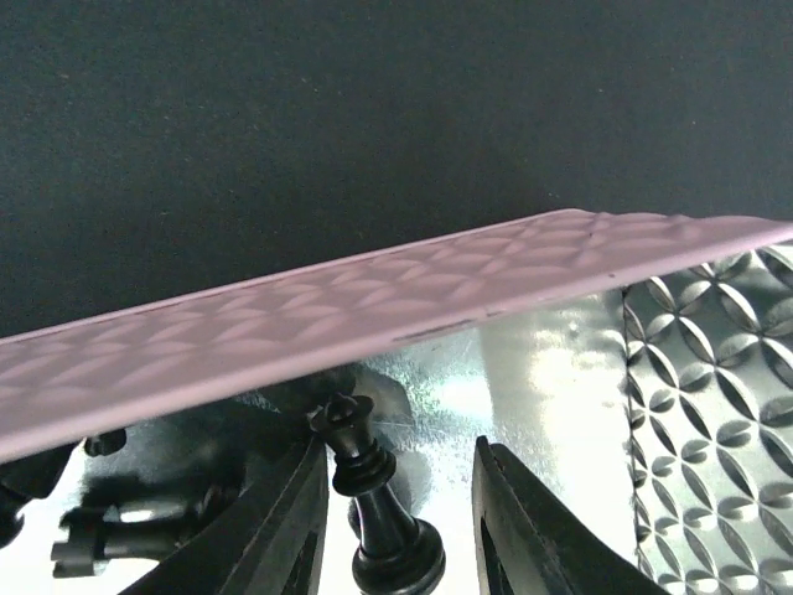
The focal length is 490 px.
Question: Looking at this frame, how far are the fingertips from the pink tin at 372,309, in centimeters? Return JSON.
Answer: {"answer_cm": 5.0}

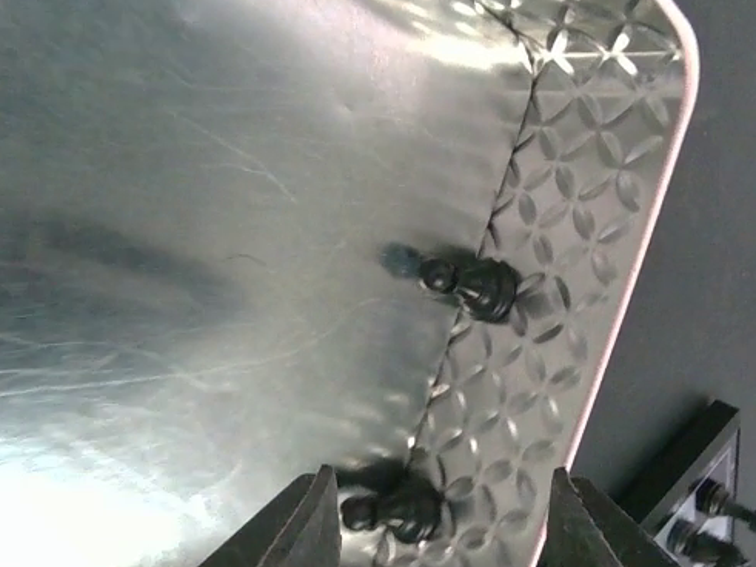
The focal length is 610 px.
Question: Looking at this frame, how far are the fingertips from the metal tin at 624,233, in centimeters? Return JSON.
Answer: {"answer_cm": 7.0}

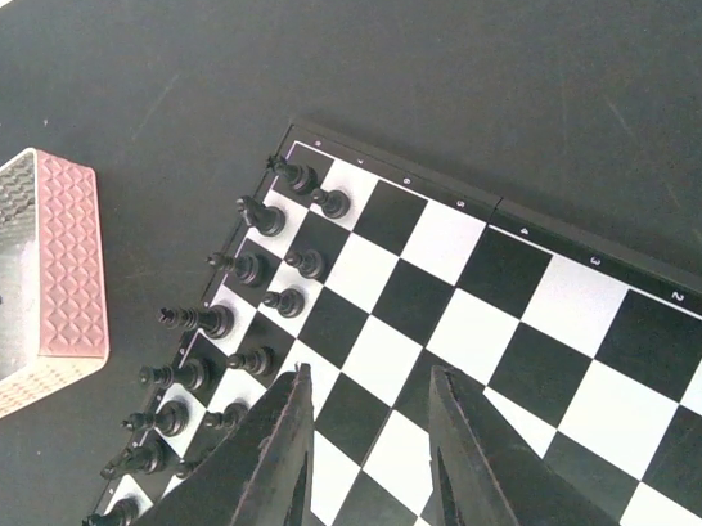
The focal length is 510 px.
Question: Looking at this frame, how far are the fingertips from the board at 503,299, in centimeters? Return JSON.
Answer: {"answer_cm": 13.9}

